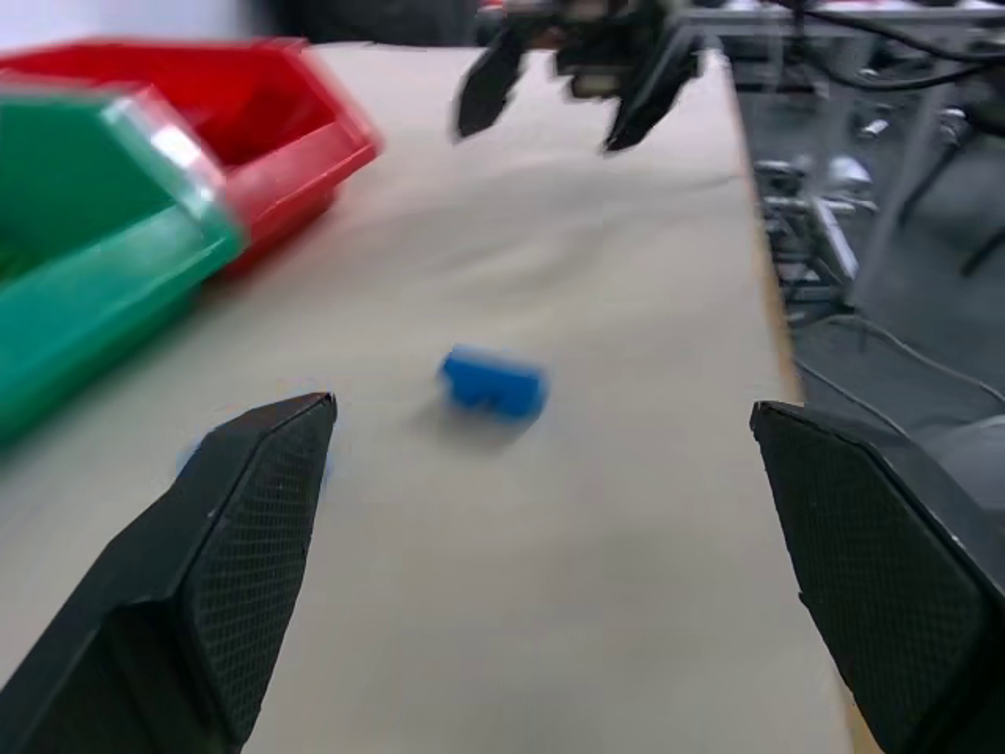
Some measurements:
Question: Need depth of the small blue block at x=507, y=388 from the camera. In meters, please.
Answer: 0.197 meters

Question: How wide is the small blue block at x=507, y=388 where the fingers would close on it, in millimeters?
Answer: 17 millimeters

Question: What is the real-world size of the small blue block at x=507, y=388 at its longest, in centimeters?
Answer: 3.6 centimeters

